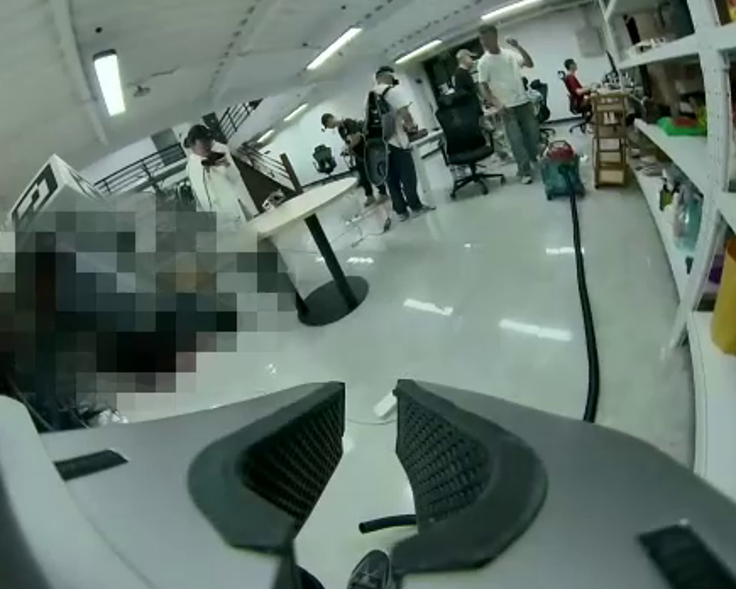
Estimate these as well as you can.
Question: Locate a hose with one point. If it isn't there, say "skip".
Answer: (586, 307)

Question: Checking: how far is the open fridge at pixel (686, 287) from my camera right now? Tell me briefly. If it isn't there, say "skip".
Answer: skip

